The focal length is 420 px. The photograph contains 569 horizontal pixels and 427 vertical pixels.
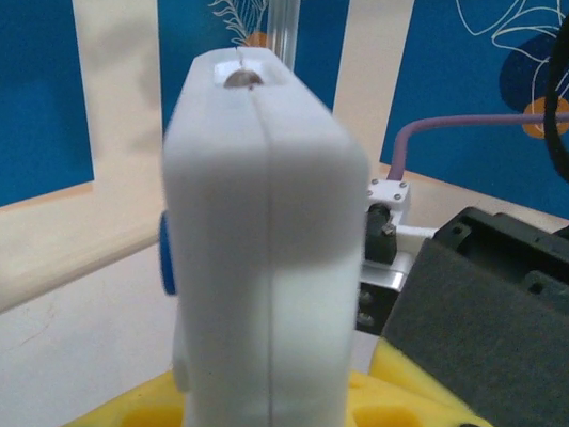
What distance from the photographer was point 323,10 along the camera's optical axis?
0.752 meters

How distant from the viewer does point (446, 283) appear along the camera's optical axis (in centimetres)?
11.0

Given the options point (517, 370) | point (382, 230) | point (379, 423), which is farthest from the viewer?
point (382, 230)

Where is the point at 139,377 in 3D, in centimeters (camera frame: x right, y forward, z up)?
(-16.0, 44.9, -18.1)

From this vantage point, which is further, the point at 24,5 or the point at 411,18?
the point at 411,18

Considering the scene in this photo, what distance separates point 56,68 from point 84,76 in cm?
3.8

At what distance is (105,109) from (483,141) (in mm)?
564

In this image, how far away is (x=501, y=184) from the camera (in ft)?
2.193

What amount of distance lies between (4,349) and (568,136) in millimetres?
777

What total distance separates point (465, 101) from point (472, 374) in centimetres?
65.1

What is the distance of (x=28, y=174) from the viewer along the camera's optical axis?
51.2 cm

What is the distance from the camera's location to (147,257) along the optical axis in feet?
2.154

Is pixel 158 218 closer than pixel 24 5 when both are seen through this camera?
No

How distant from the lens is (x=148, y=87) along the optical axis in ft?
2.017

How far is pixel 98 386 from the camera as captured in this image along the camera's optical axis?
433 mm

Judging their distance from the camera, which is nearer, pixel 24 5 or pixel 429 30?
pixel 24 5

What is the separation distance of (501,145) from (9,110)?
0.673m

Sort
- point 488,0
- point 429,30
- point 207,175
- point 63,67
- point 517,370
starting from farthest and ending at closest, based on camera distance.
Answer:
1. point 429,30
2. point 488,0
3. point 63,67
4. point 517,370
5. point 207,175

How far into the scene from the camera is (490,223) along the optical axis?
0.413ft

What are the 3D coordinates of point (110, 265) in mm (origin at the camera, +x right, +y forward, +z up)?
(-267, 630, -79)

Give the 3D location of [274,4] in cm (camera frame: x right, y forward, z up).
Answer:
(-1.8, 77.2, 37.9)

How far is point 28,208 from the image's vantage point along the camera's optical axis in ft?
1.722

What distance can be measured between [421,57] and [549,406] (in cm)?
68.1
